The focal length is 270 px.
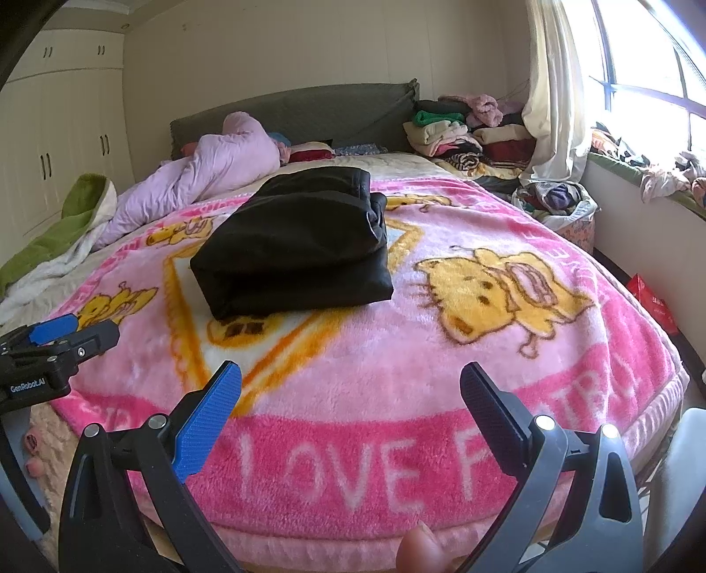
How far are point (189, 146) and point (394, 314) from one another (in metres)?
2.412

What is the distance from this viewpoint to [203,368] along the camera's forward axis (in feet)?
0.689

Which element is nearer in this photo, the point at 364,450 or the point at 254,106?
the point at 364,450

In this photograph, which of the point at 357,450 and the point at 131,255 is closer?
the point at 357,450

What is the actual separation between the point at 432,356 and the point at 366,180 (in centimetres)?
27.2

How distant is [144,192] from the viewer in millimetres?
775

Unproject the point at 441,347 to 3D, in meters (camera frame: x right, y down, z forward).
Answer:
(0.077, 0.050, 0.219)

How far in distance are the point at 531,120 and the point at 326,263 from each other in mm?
1967

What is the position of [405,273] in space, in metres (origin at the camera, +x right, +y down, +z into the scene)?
(0.065, -0.018, 0.319)

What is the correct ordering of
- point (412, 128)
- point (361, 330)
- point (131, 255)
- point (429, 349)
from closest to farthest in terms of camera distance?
point (429, 349)
point (361, 330)
point (131, 255)
point (412, 128)

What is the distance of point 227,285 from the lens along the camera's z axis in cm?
27.2

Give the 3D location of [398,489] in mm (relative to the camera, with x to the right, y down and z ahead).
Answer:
(29, 125, 133)

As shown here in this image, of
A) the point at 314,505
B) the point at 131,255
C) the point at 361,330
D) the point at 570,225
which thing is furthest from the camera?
the point at 570,225

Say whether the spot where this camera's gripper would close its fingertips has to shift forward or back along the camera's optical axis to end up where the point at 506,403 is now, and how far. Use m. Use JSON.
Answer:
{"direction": "back", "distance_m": 0.056}

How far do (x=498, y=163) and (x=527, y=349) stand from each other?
5.554 feet

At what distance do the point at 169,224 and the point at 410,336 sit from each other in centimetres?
73.7

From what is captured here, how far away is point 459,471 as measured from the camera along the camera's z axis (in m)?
0.136

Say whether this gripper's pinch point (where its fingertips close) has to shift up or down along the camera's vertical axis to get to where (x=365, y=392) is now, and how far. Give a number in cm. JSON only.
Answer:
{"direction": "down", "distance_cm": 4.0}

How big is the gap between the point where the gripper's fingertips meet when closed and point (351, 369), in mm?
85

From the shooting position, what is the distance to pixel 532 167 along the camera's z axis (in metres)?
1.329

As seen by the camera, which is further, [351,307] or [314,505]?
[351,307]

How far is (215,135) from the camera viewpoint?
101.8 centimetres

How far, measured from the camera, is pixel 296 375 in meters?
0.207

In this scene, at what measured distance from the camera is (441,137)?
1.439 meters

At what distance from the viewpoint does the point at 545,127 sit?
1.212 metres

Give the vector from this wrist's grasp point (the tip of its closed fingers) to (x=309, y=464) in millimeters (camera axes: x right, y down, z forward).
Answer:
(-28, 78, 19)

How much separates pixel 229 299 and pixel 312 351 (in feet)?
0.383
